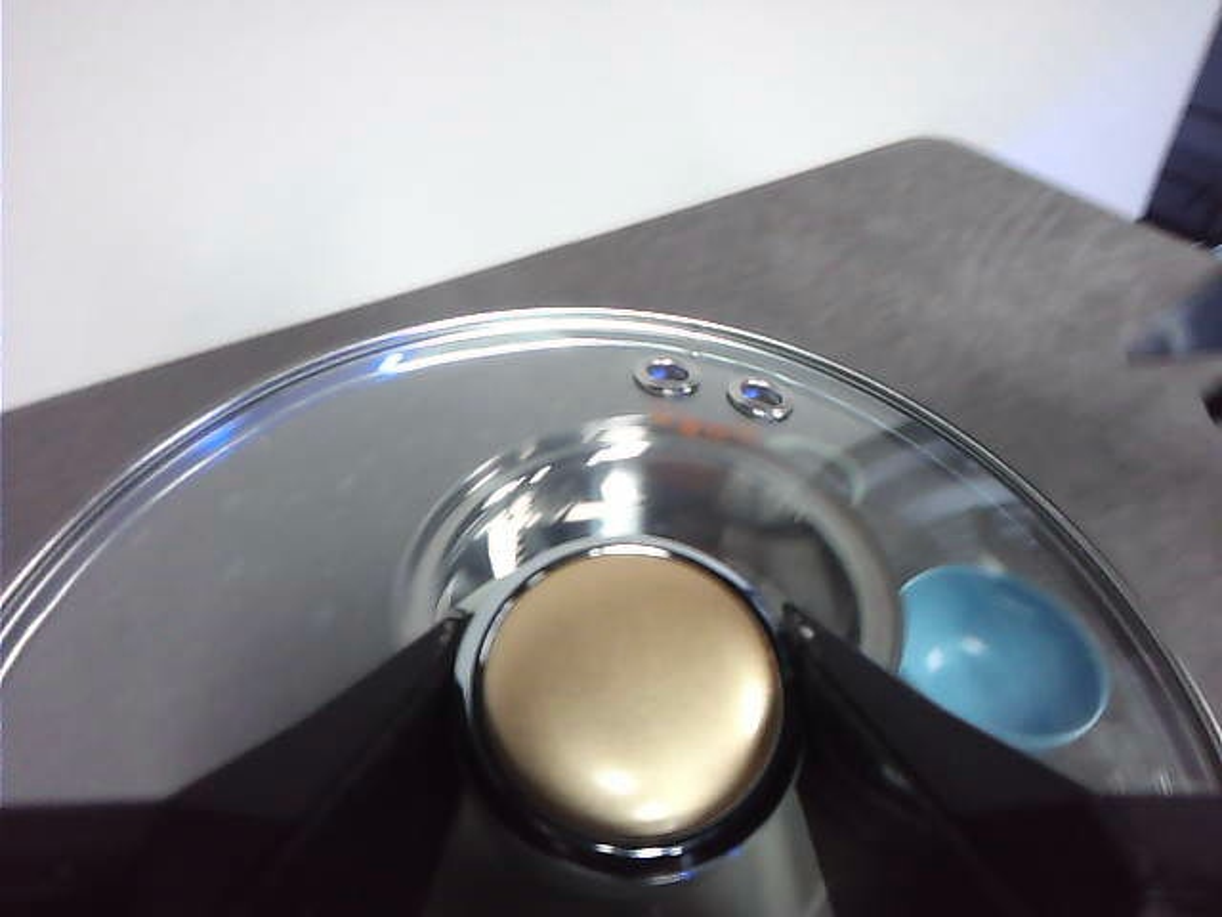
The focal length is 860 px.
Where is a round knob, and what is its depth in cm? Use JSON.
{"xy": [631, 696], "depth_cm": 9.8}
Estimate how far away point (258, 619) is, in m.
0.164
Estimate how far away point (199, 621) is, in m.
0.162
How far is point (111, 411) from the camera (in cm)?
73.3
